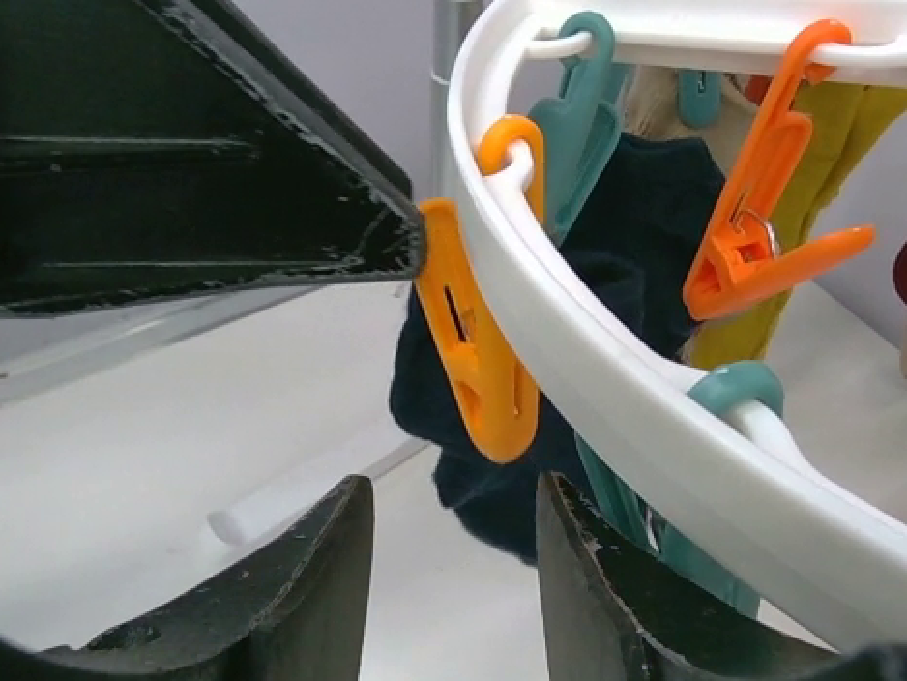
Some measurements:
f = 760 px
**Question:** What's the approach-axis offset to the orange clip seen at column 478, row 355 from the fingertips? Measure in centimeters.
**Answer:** 2.4

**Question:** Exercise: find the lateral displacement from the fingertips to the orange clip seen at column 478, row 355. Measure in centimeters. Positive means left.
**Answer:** -0.5

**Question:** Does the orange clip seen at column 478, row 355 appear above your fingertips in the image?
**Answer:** yes

